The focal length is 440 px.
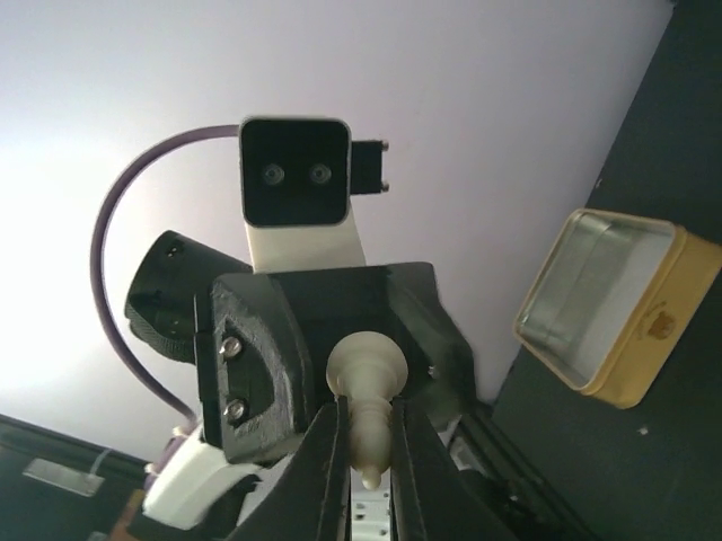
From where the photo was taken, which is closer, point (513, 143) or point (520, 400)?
point (520, 400)

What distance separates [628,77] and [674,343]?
1.623 feet

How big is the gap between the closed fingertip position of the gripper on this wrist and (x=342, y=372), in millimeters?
14

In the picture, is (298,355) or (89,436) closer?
(298,355)

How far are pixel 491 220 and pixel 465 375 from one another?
2.062 feet

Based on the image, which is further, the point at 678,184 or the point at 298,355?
the point at 678,184

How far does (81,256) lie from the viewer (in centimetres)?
64.8

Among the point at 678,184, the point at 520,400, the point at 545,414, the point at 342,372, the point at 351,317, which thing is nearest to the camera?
the point at 342,372

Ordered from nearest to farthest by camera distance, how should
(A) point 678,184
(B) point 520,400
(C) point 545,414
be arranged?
(A) point 678,184, (C) point 545,414, (B) point 520,400

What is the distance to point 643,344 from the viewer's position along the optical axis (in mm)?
409

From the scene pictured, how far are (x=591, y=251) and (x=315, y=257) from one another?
20.03 inches

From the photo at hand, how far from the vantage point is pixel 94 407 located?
684 millimetres

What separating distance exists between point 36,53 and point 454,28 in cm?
59.7

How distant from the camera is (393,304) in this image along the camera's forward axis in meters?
0.168

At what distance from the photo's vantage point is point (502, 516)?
407 mm

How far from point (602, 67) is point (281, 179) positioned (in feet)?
2.396

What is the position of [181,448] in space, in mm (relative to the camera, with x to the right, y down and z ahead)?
(-142, 143, 356)

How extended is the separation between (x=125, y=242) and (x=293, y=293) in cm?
57.4

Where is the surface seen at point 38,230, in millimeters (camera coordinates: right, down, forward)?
(-462, -60, 636)

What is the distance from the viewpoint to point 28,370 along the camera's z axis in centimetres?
66.5

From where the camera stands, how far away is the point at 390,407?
9.0 cm

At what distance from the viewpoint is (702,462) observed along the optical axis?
35.0 centimetres

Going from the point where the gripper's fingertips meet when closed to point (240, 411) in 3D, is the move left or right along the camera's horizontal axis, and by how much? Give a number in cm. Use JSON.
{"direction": "left", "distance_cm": 4.2}

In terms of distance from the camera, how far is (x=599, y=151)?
0.704 metres

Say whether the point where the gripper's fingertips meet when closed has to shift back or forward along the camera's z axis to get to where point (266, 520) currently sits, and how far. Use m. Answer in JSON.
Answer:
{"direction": "back", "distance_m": 0.043}

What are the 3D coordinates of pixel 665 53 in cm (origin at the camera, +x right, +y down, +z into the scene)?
(42.6, -30.2, 60.3)

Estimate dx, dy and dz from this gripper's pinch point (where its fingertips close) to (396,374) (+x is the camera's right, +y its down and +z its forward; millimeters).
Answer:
(7, -9, 8)
